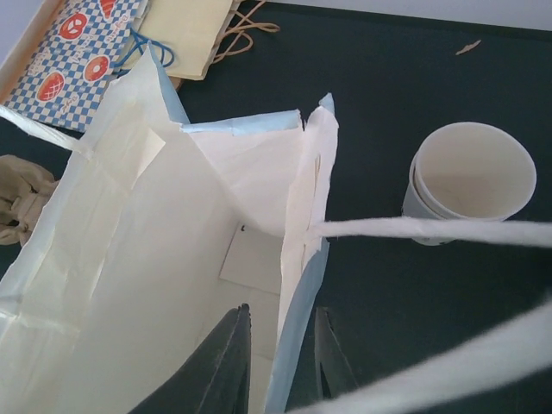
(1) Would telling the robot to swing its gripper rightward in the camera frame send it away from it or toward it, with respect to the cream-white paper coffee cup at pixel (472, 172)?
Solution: Toward it
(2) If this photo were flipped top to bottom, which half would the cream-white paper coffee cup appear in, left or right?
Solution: Right
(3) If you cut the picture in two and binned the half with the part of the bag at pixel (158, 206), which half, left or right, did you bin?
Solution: Left
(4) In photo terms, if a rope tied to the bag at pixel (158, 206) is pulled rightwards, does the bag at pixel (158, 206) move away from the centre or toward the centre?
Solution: Toward the centre
